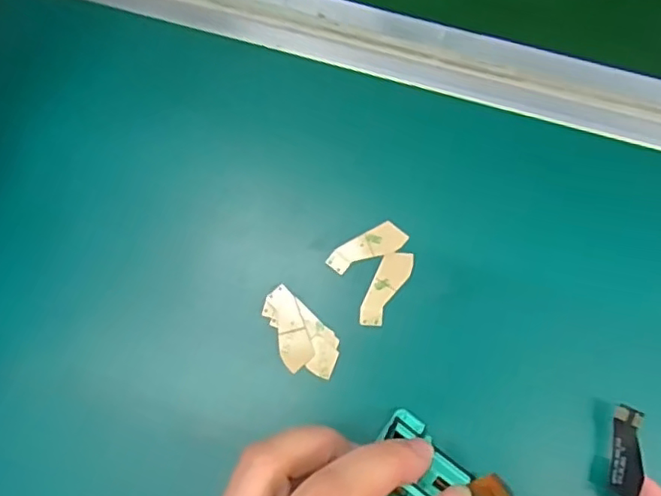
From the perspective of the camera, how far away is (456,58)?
0.29 m

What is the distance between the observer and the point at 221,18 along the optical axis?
299 mm

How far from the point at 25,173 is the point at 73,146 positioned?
36 mm

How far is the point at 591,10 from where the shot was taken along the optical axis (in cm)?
35.1

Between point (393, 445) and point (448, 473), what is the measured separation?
0.04 metres

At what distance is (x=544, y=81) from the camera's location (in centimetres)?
28.9

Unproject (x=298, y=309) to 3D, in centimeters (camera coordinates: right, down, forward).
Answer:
(-1.4, 2.7, 26.8)

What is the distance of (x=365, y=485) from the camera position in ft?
0.62

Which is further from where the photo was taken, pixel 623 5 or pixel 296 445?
pixel 623 5

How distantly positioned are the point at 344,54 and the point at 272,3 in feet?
0.15

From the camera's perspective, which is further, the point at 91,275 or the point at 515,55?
the point at 91,275

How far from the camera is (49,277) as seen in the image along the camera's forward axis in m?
0.43

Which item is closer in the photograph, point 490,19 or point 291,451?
point 291,451

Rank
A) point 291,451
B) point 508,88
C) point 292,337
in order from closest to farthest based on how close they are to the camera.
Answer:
point 291,451 < point 292,337 < point 508,88

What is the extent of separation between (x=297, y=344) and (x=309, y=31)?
0.508ft

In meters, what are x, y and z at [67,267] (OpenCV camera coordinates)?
(-0.185, 0.014, 0.436)

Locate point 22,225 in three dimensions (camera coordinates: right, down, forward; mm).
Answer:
(-203, -15, 410)

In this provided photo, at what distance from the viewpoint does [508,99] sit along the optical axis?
0.962ft

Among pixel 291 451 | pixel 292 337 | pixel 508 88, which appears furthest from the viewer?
pixel 508 88

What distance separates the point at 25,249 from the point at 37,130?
90 millimetres

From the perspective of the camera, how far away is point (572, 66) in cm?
29.1

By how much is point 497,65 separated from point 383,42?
0.06 m

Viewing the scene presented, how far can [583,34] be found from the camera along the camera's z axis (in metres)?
0.35
